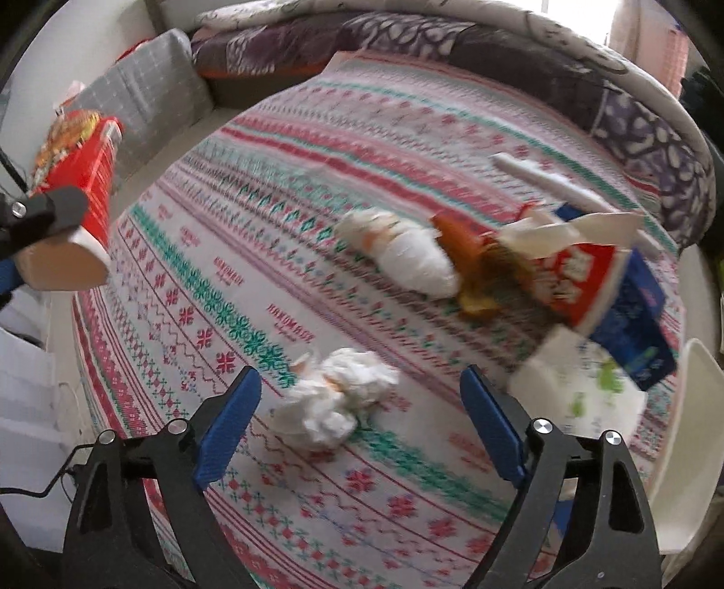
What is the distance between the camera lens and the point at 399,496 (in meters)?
0.125

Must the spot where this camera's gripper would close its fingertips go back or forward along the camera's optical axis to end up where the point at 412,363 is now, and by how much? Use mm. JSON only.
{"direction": "forward", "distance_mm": 29}

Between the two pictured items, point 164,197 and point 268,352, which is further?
point 164,197

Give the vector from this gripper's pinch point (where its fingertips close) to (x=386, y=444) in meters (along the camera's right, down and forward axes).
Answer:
(0.012, 0.046, 0.010)

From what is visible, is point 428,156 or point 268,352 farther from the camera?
point 428,156

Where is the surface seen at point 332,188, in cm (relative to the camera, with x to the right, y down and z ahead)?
(-2.6, -9.2, 22.6)

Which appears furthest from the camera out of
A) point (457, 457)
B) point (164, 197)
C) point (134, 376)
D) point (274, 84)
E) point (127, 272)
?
point (274, 84)

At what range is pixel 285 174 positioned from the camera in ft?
0.790

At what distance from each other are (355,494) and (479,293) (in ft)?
0.458

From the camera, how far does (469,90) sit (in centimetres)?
29.5

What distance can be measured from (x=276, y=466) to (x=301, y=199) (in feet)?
0.664

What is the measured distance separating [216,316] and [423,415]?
15.5 centimetres

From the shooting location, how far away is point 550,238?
0.385 feet

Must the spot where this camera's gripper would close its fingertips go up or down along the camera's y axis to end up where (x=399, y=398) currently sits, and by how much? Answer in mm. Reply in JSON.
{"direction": "down", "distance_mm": 21}

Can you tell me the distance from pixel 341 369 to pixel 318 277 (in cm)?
7.6

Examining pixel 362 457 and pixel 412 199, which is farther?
pixel 412 199

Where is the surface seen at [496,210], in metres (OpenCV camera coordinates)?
(0.109, -0.069, 0.201)

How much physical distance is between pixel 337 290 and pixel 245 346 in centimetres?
7.2

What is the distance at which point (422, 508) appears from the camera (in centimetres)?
12.0

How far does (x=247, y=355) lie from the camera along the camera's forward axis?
16.9 cm

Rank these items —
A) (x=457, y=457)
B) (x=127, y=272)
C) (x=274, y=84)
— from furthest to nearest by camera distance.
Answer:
(x=274, y=84)
(x=127, y=272)
(x=457, y=457)

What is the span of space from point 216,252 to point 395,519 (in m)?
0.231

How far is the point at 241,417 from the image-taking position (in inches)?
3.59

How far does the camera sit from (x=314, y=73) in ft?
1.703

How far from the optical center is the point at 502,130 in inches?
9.41

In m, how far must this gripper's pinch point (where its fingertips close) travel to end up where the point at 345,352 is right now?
0.023

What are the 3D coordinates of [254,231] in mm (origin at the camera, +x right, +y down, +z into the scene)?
(-89, -53, 214)
